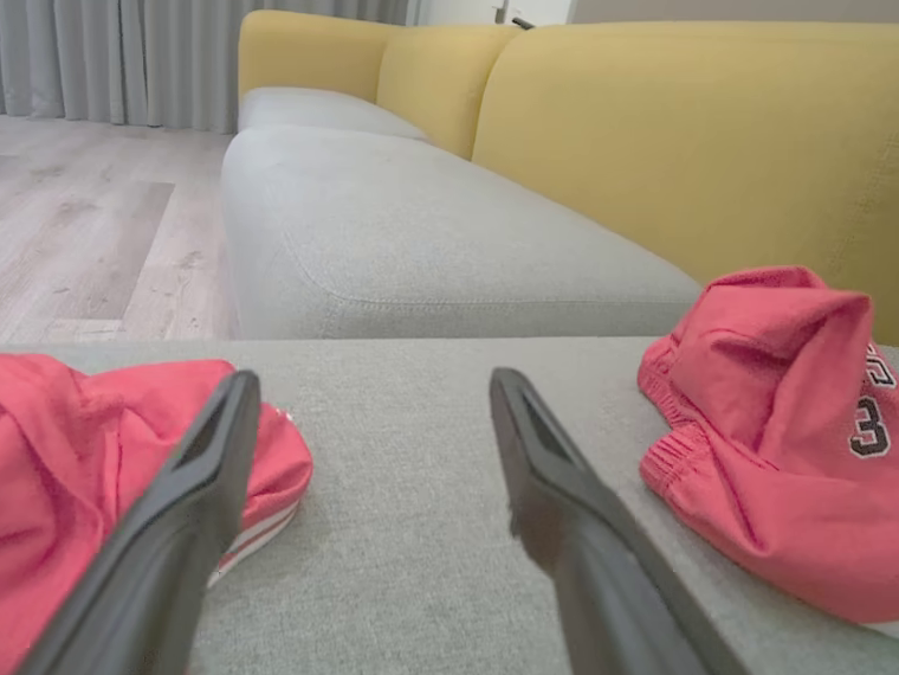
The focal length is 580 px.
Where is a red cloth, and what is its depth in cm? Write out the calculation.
Pixel: (799, 468)
Edge pixels: (704, 293), (883, 621)
Span in the image = √((883 - 704)² + (621 - 293)²) = 374 px
True span ≈ 16.9 cm
Depth = focal length · true span / span in the image = 580 · 16.9 / 374 = 26.2 cm
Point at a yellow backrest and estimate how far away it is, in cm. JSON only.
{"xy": [835, 148], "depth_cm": 64.2}
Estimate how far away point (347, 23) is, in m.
2.59
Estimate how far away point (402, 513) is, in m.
0.24
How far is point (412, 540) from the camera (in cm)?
23.0
